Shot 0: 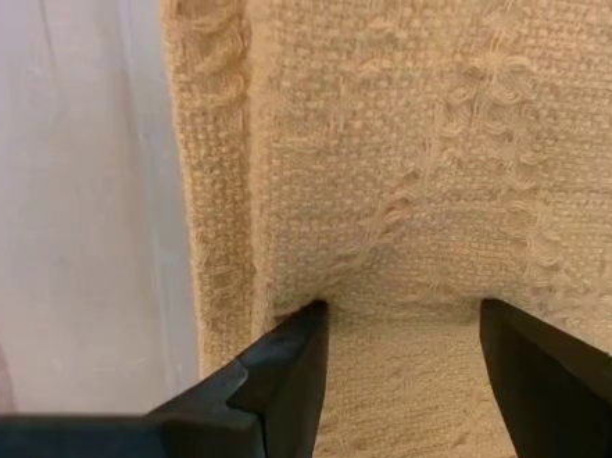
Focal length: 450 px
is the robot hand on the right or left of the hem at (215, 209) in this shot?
Right.

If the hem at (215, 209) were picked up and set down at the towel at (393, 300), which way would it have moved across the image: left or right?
Right.

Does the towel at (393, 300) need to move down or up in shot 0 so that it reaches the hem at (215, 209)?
Up.

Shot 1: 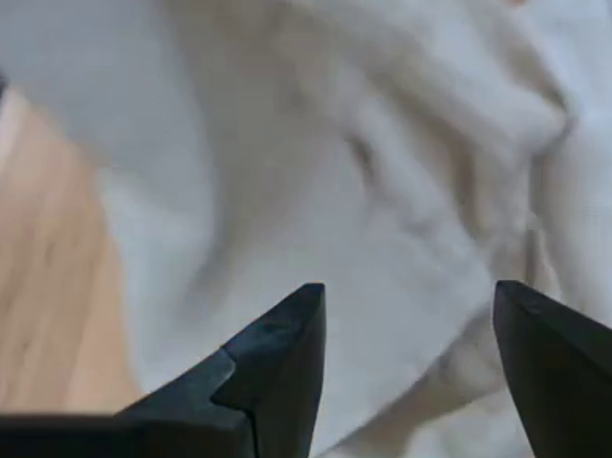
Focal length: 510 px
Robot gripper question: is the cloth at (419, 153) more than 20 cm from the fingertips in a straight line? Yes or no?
No.

